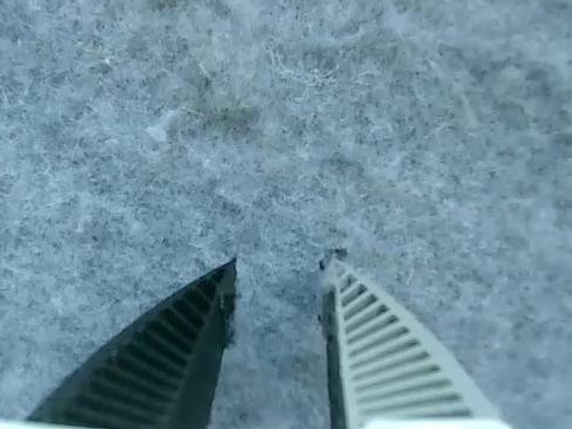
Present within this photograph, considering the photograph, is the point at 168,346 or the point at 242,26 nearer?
the point at 168,346

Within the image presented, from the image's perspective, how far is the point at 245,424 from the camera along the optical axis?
0.132m

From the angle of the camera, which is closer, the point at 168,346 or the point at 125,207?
the point at 168,346

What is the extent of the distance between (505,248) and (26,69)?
12.6cm

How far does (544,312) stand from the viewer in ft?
0.418

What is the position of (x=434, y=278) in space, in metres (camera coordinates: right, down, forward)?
(0.035, 0.015, 0.129)

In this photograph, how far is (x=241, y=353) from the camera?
13.2 cm

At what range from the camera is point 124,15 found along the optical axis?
5.20 inches

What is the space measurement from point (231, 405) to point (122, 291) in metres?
0.039

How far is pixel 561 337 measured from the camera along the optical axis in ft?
0.418

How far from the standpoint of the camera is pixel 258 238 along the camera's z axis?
0.430 feet

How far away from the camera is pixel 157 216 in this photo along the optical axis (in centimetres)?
13.2

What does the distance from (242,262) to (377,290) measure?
0.036 metres

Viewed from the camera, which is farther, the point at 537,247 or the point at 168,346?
the point at 537,247

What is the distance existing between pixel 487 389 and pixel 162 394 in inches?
3.06

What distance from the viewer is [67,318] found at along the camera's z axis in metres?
0.134

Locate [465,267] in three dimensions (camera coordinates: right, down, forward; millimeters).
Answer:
(42, 12, 128)

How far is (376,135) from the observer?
129mm

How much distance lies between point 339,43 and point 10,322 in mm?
109

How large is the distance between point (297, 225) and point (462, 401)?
0.196 ft

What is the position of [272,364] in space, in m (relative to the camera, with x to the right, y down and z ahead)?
(-0.003, 0.037, 0.131)
